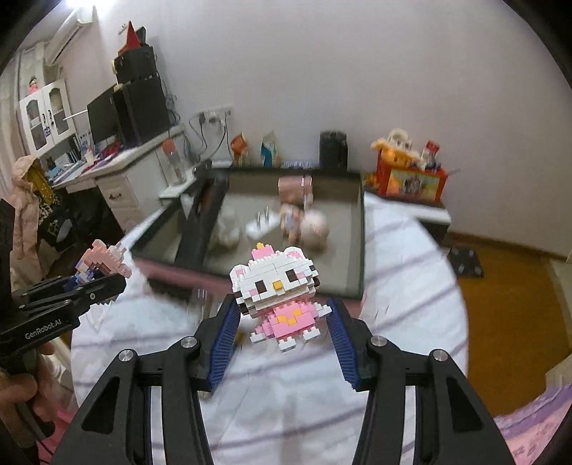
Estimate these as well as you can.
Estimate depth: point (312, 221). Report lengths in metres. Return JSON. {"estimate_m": 0.254}
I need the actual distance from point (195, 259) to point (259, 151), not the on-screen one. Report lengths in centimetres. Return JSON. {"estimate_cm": 105.5}
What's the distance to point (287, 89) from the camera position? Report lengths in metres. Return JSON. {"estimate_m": 0.886}
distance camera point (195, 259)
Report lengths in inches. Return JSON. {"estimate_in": 9.9}
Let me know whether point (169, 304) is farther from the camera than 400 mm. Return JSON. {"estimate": false}
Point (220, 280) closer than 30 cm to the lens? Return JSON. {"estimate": true}
